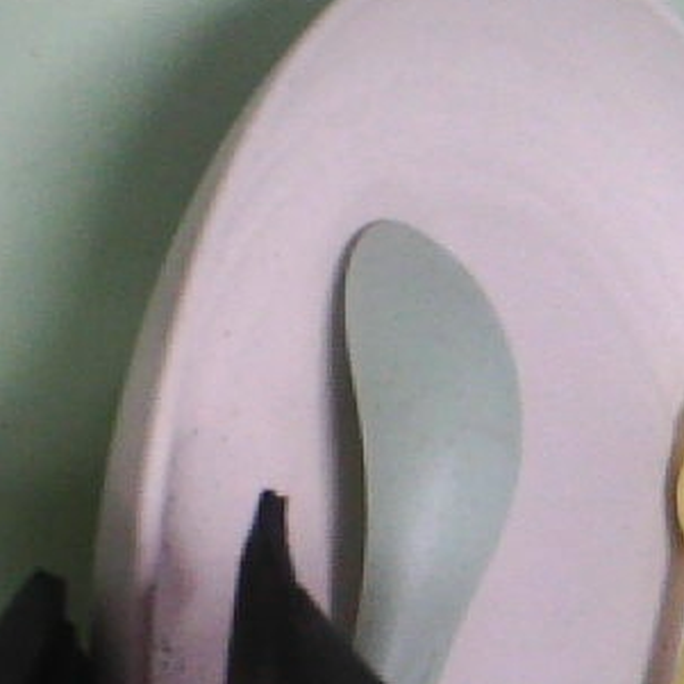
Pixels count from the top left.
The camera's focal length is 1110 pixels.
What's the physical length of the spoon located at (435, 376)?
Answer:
About 71 mm, I think.
